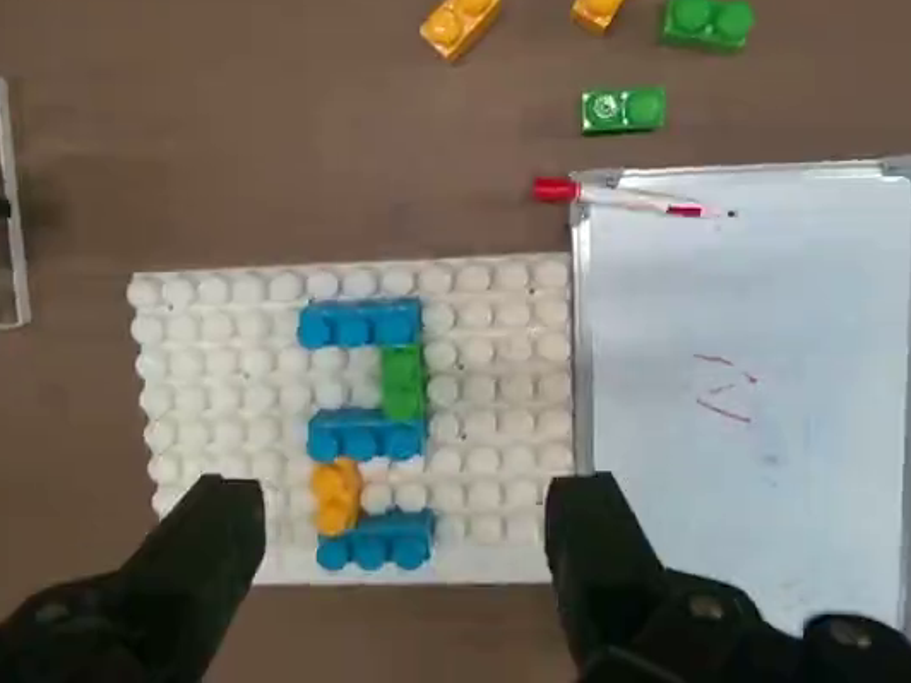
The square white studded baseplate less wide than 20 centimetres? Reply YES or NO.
NO.

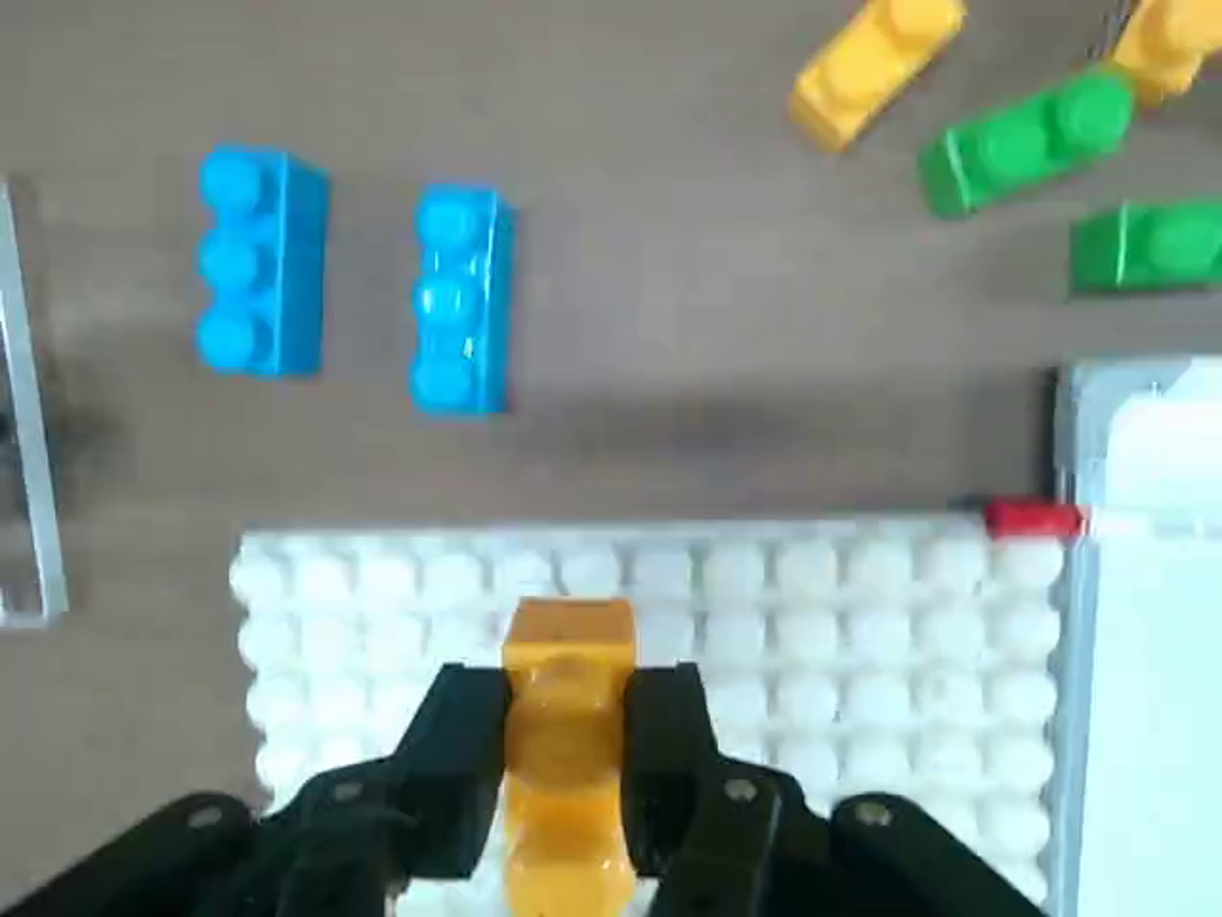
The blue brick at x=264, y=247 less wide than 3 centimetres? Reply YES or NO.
NO.

